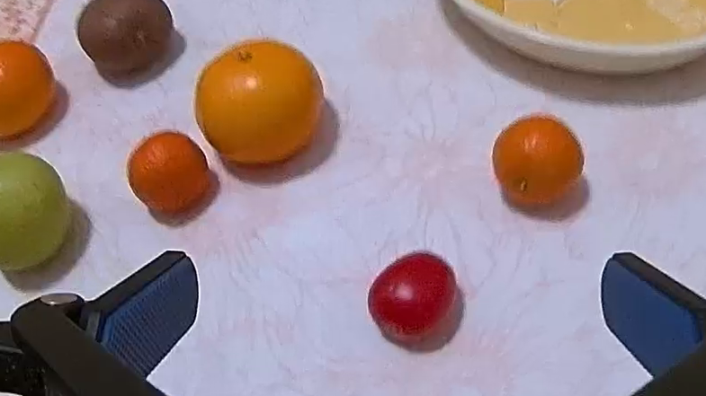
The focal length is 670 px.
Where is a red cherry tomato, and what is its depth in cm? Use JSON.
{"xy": [414, 295], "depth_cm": 23.0}
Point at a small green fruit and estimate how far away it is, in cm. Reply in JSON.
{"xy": [14, 198], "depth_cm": 24.8}
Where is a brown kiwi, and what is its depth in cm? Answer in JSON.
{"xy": [124, 28], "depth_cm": 33.8}
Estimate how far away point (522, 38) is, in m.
0.304
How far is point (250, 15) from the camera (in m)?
0.385
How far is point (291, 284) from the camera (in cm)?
26.0
